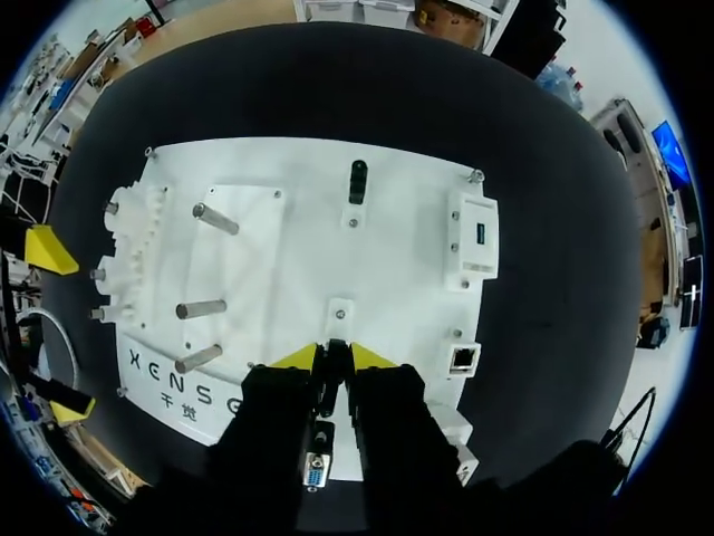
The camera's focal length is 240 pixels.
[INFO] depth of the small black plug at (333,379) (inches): 3.8
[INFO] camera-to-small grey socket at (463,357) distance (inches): 4.7
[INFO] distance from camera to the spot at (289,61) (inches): 6.7
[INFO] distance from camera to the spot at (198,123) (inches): 6.4
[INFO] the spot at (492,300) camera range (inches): 5.7
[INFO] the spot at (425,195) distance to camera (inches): 5.8
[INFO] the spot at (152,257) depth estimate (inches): 5.5
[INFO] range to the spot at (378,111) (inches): 6.3
